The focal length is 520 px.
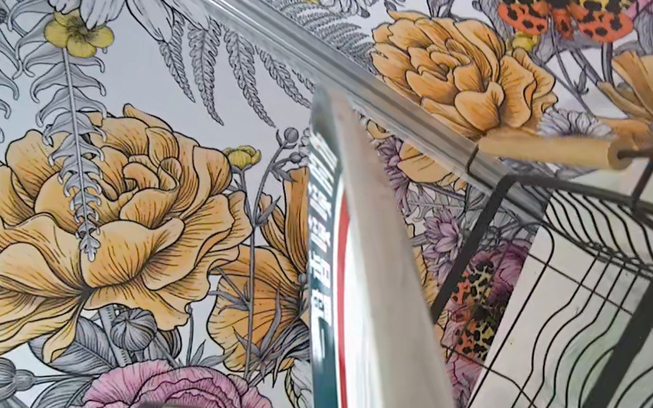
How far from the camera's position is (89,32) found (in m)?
0.781

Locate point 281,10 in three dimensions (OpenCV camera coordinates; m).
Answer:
(-0.051, -0.247, 0.787)

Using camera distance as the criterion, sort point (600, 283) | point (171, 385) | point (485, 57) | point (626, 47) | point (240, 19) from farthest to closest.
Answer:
point (240, 19) → point (171, 385) → point (485, 57) → point (600, 283) → point (626, 47)

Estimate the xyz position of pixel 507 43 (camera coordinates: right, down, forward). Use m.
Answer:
(0.201, -0.166, 0.562)

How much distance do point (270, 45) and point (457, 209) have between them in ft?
1.167

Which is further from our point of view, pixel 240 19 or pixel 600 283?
pixel 240 19

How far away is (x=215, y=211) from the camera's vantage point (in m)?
0.769

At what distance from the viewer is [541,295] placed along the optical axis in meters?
0.652

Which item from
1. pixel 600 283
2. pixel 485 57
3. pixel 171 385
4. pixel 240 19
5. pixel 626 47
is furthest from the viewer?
pixel 240 19

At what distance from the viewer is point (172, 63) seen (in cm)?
79.1

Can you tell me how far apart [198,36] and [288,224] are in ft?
0.875

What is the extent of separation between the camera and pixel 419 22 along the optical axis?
2.056ft

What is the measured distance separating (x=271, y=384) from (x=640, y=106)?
577mm

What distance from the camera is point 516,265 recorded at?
2.700ft

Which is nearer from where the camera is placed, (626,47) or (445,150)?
(626,47)

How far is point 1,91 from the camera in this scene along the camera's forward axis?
75.7 cm

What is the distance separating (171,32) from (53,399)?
458mm

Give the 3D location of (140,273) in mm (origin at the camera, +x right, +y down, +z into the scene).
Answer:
(-226, 88, 745)

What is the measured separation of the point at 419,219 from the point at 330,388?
630 mm

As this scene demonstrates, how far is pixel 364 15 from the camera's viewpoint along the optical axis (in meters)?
0.682

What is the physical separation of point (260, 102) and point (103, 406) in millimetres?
420

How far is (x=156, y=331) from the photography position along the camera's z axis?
736 mm

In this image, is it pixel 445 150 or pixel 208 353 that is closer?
pixel 208 353
